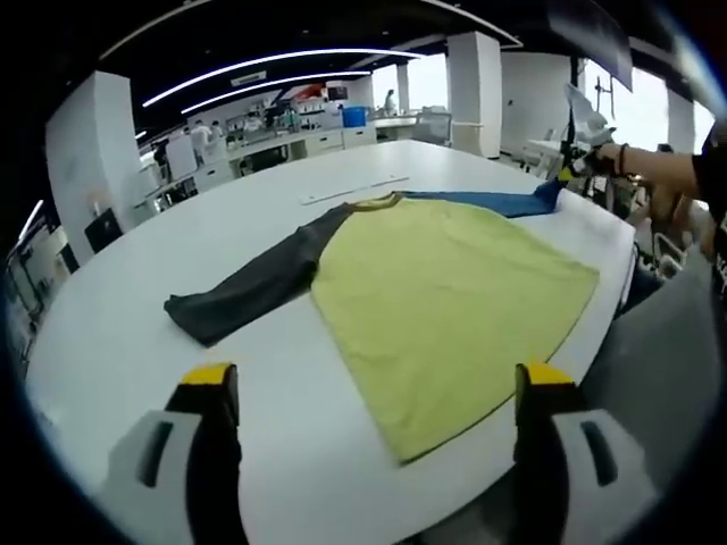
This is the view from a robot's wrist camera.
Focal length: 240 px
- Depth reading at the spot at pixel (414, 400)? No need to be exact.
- approximately 18cm
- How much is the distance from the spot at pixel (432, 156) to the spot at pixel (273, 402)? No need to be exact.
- approximately 93cm
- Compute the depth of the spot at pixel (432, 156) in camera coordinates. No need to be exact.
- approximately 85cm
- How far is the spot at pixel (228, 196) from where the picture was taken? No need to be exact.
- approximately 70cm
